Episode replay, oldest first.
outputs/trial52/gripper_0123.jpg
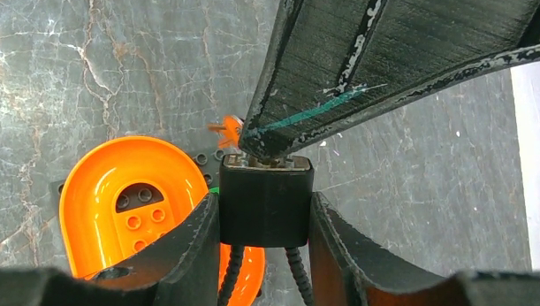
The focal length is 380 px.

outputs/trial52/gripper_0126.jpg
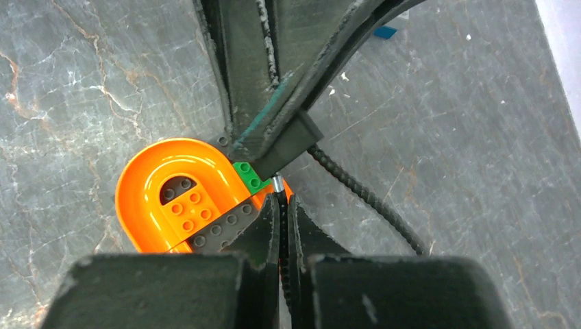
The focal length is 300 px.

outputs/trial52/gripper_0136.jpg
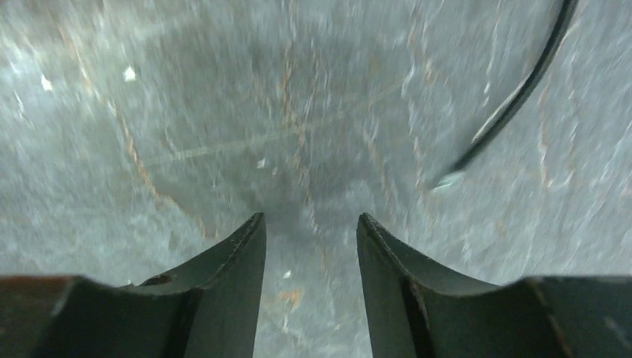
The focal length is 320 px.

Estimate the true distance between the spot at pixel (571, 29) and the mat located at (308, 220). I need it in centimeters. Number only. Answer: 15.4
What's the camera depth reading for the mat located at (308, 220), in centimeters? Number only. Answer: 16.3
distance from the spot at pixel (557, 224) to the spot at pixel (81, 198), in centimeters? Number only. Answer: 29.9
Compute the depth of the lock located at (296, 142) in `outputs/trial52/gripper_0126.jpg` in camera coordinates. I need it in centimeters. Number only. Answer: 12.5
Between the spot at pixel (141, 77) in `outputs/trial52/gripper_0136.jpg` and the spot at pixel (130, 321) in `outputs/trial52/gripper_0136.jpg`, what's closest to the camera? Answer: spot at pixel (130, 321) in `outputs/trial52/gripper_0136.jpg`
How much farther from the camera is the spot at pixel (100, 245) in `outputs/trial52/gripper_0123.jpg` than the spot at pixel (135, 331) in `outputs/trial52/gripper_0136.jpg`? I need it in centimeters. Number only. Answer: 18.8
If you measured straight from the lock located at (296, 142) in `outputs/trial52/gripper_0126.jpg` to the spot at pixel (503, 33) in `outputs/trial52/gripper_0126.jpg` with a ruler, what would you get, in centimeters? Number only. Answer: 45.0
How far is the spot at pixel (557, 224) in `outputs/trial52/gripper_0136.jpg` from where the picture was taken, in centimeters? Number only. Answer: 24.1
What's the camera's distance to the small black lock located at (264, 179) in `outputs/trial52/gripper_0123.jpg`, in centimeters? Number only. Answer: 13.2
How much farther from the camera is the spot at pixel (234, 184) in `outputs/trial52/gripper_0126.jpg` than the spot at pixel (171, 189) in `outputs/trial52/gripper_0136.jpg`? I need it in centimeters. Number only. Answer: 12.2
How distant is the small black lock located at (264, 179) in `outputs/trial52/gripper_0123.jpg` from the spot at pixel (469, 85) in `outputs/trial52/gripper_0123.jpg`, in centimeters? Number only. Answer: 49.4
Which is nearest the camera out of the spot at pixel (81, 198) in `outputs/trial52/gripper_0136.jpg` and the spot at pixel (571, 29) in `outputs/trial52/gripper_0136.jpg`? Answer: spot at pixel (81, 198) in `outputs/trial52/gripper_0136.jpg`
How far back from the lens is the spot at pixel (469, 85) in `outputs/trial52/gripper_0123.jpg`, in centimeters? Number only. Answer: 52.7
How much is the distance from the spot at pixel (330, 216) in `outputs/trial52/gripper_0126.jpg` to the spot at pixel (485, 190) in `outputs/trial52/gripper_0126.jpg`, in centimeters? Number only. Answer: 20.9
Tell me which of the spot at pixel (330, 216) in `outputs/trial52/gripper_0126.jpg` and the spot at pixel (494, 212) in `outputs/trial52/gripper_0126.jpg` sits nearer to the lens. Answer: spot at pixel (330, 216) in `outputs/trial52/gripper_0126.jpg`
